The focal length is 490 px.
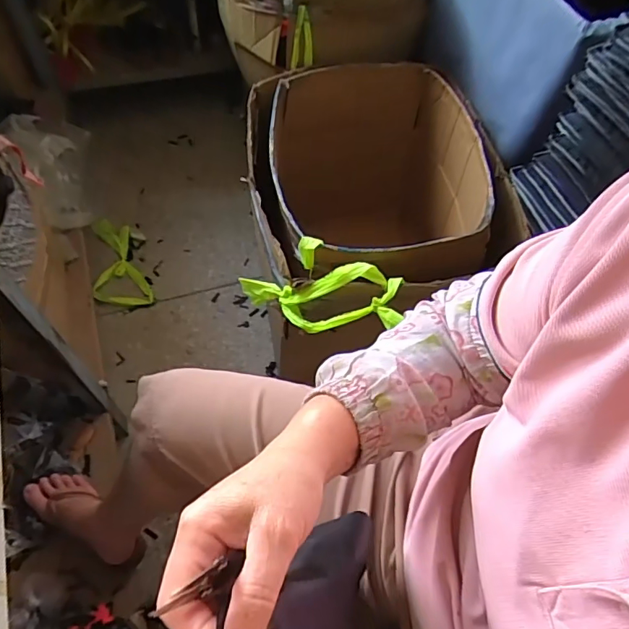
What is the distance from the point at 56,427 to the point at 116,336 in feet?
1.097

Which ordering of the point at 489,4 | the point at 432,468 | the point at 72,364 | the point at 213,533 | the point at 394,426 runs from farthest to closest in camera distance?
the point at 489,4 > the point at 72,364 > the point at 432,468 > the point at 394,426 > the point at 213,533

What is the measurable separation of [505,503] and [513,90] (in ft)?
3.135

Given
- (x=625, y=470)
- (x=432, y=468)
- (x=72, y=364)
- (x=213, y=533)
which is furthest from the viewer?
(x=72, y=364)

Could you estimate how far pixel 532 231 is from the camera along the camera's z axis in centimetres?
91.2

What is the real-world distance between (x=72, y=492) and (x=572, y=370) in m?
0.878

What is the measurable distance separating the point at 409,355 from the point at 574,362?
13.5 cm

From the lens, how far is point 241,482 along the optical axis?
0.275 m

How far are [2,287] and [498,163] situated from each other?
903 millimetres

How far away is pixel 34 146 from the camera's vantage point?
1.199m

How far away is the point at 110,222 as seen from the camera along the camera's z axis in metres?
1.415

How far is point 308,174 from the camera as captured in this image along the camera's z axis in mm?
1267

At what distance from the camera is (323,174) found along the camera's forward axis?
1.279 metres

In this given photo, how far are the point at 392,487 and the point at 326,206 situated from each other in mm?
1010

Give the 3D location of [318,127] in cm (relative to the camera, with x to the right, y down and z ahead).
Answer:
(0.9, -43.9, 114.8)

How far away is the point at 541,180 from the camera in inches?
33.27

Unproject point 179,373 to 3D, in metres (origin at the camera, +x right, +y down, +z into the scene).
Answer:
(-0.166, 0.072, 0.600)

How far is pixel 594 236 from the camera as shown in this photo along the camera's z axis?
25.3 centimetres

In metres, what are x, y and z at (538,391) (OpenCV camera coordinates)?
(0.130, 0.045, 0.283)

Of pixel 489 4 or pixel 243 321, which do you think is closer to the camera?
pixel 489 4

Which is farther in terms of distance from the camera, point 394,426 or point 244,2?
point 244,2

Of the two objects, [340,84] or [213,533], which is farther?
[340,84]

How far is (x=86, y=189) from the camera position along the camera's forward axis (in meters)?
1.350
